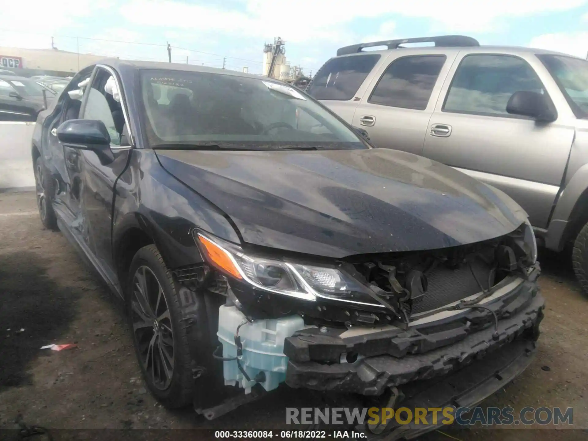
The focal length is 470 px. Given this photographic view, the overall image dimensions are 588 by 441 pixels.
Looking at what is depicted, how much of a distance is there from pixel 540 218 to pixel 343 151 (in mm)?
1877

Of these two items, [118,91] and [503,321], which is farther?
[118,91]

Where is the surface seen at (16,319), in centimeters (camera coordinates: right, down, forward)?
(-187, 67, 316)

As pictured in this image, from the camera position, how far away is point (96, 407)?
2305 mm

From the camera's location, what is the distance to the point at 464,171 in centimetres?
425

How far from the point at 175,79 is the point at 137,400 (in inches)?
74.3

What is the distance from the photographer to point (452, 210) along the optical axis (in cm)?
216

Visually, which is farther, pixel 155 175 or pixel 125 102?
pixel 125 102

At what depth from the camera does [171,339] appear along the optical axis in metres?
2.08

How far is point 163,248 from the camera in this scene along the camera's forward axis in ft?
6.72

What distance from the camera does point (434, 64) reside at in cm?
481

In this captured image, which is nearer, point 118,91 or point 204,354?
point 204,354

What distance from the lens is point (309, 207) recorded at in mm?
1938

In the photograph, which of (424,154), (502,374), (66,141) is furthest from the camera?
(424,154)

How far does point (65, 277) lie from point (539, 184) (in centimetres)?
390

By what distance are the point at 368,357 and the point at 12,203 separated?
609cm

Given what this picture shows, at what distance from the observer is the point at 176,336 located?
6.39 feet

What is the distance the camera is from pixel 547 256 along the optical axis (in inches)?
183

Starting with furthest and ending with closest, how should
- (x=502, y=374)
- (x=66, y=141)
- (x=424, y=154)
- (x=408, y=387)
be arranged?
(x=424, y=154), (x=66, y=141), (x=502, y=374), (x=408, y=387)

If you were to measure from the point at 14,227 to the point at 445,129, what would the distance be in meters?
4.59

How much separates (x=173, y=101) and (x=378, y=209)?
1.48m

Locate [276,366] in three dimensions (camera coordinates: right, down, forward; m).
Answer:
(-0.06, 0.53, 1.70)

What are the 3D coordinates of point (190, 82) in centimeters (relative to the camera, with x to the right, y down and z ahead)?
(-66, -89, 301)
